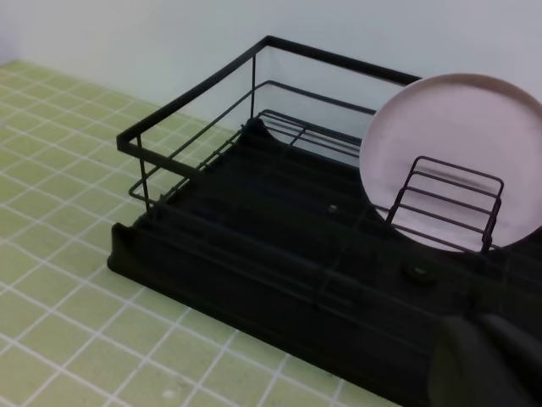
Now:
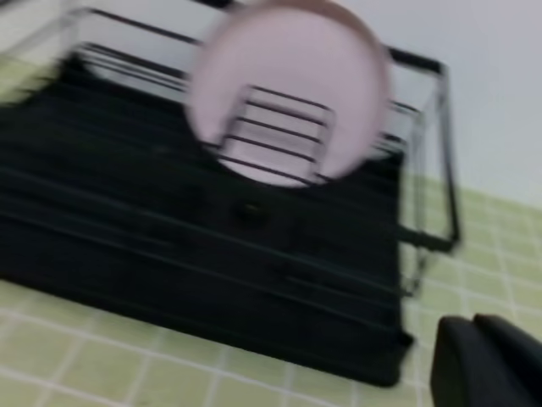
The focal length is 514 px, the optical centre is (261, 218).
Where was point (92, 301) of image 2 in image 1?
[282, 345]
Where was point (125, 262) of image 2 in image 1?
[310, 313]
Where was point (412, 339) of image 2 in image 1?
out of view
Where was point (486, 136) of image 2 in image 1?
out of view
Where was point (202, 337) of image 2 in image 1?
[378, 392]
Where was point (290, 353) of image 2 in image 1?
out of view
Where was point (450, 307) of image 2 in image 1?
out of view
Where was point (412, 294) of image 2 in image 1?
out of view
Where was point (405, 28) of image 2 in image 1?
out of view
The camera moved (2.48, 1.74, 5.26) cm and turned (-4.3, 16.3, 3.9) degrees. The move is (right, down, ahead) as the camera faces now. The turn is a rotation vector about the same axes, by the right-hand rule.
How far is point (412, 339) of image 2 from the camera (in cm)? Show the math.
In image 1: out of view, so can't triangulate
Estimated depth ≈ 39.2 cm
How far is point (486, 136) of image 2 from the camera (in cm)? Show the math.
In image 1: out of view, so can't triangulate
Estimated depth ≈ 61.4 cm
